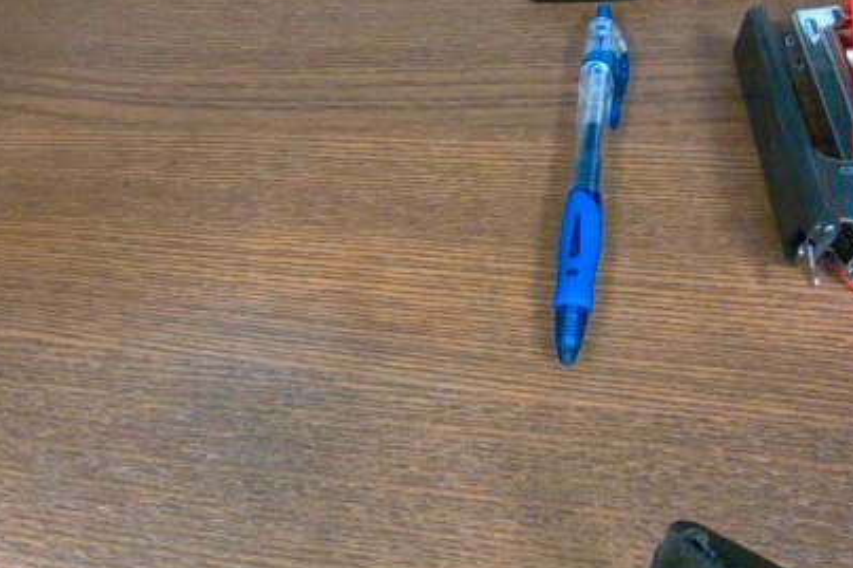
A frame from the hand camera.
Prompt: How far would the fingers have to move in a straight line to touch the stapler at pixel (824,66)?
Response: about 218 mm

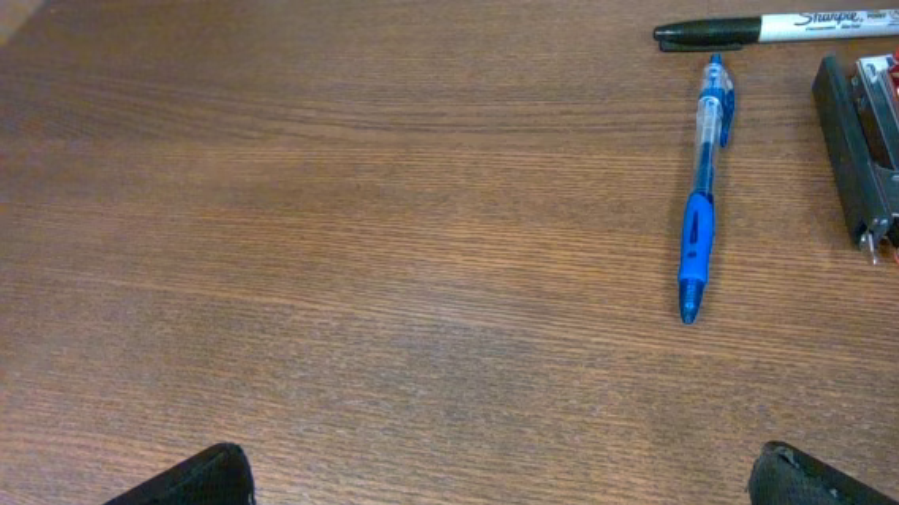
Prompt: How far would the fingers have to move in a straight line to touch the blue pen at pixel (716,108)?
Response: about 203 mm

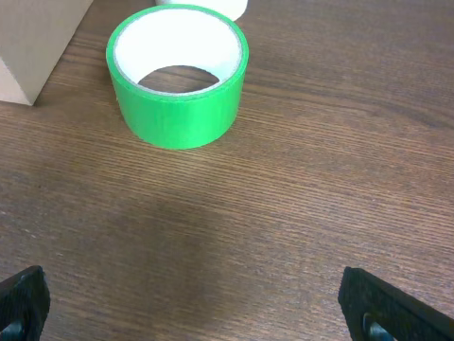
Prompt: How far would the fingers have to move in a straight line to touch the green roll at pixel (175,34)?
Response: about 187 mm

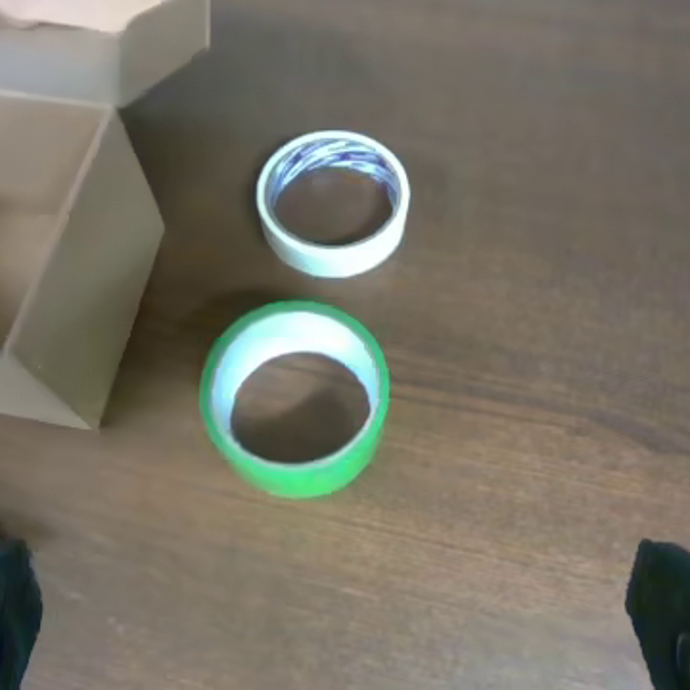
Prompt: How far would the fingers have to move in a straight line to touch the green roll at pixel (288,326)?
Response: about 228 mm

